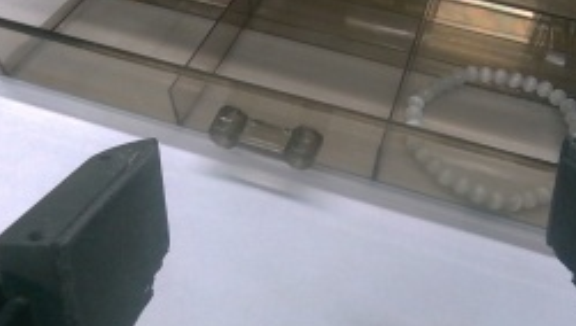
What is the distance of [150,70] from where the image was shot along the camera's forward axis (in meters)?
0.163

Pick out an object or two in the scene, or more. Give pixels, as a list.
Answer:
- white bead bracelet [462,182]
- small clear handle [262,136]

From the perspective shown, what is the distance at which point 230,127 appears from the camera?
0.519 feet

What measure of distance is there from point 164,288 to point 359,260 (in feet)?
0.190

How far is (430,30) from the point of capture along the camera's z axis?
0.213 m

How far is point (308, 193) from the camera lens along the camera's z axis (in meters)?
0.167

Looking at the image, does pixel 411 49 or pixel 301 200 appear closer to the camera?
pixel 301 200

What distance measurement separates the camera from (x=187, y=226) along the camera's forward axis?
159 mm

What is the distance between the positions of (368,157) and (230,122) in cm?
4.5

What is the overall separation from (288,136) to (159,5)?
0.354ft

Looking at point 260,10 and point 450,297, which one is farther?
point 260,10

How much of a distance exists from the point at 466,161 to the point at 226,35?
11.2 centimetres

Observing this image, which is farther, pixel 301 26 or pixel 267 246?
pixel 301 26

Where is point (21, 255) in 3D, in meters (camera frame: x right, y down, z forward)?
(-0.034, 0.012, 0.066)

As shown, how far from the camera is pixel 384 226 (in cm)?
15.9

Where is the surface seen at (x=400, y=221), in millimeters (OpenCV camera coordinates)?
(37, 19, 160)

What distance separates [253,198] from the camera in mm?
166

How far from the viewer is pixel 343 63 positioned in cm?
20.5
